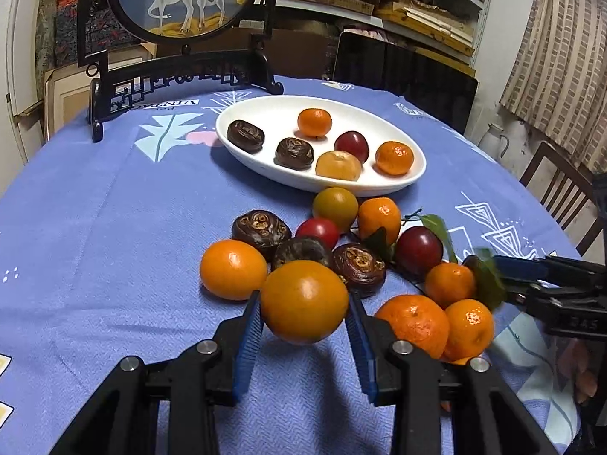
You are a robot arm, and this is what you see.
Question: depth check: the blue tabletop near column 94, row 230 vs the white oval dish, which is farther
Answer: the white oval dish

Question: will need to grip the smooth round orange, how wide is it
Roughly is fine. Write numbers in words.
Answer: thirty-seven millimetres

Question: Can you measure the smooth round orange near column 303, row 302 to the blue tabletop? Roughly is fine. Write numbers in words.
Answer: one hundred ninety-five millimetres

